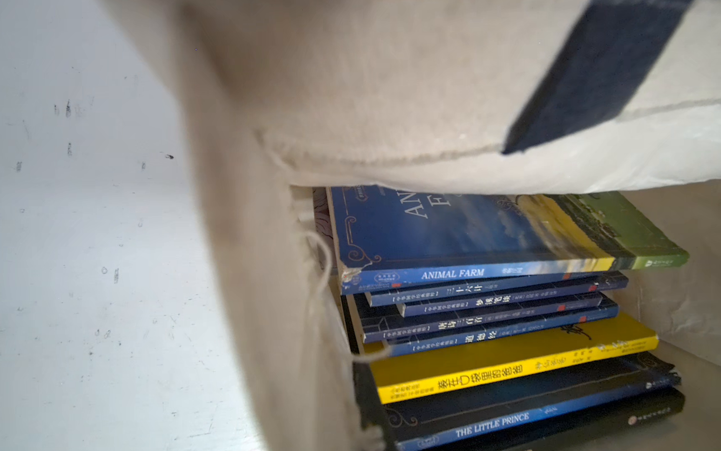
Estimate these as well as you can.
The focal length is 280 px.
Q1. What's the z-distance of the spot at pixel <198, 357> from the camera?
(1) 25.0 cm
(2) 12.6 cm
A1. 1

Q2. Which object has the greater depth, the spot at pixel <516, 224> or the spot at pixel <183, 264>?
(1) the spot at pixel <516, 224>
(2) the spot at pixel <183, 264>
A2. 2

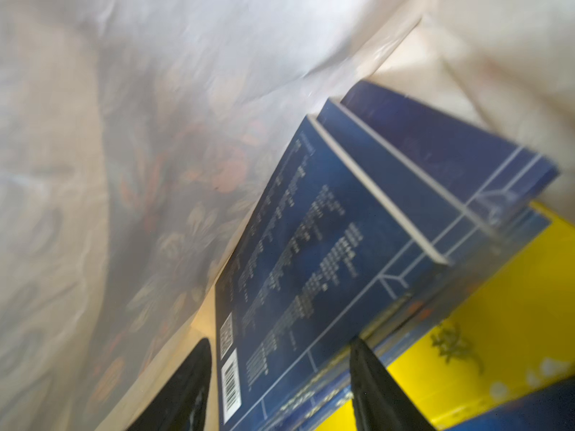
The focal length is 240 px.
Q3. What's the z-distance of the spot at pixel <196, 415> from the camera?
(1) 14.5 cm
(2) 8.0 cm
A3. 2

